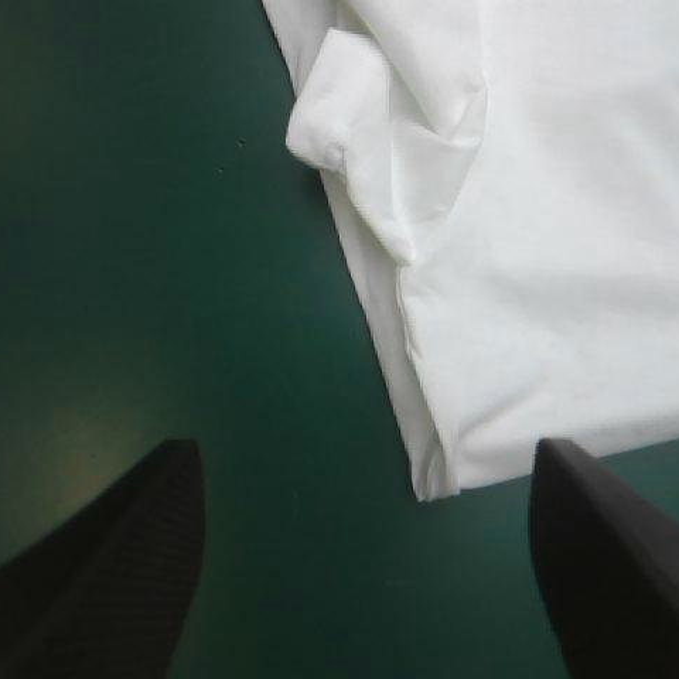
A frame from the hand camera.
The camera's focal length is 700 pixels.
Question: The t-shirt @ x=596, y=256 sits on which side of the fingers, left or right?
Answer: right

Question: Is my end effector aligned on the folded-in sleeve @ x=371, y=140 inside 2 centimeters?
Answer: no

Question: Would moving the gripper 7.1 centimeters in its pointing direction leave it still before the t-shirt @ x=596, y=256?
Answer: yes

Question: What distance along the pointing axis separates the jaws from the folded-in sleeve @ x=371, y=140? I need it in centimetres.
Answer: 15.8 centimeters

